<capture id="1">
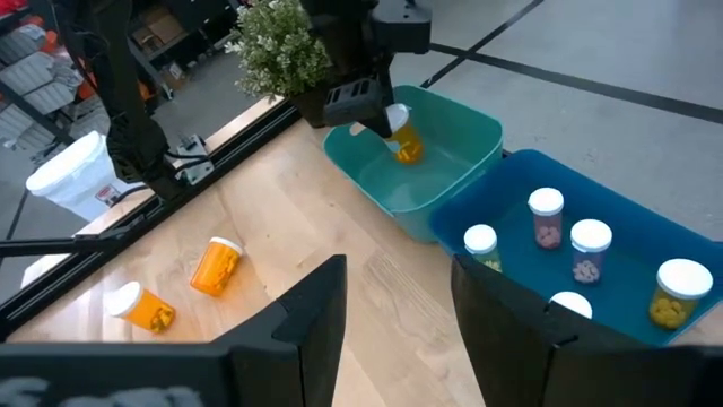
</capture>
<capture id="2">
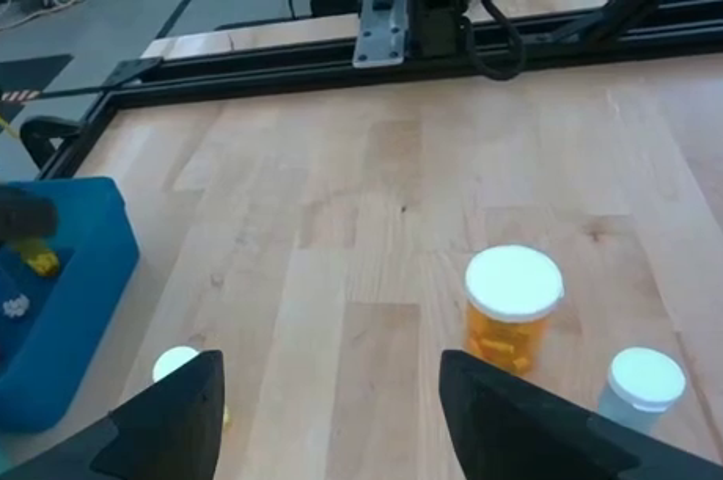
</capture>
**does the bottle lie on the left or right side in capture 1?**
Right.

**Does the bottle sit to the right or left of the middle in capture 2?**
Right.

